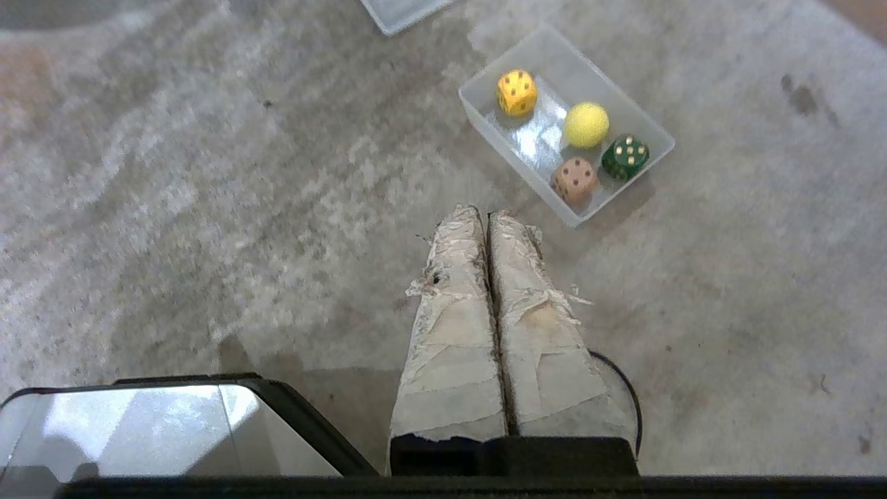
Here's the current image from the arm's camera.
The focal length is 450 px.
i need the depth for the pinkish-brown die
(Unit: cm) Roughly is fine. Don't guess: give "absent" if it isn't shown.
63cm
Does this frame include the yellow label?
No
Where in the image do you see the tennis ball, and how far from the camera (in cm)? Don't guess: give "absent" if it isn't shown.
(x=585, y=125), 64cm
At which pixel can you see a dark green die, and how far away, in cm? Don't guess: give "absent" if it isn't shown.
(x=626, y=157), 63cm
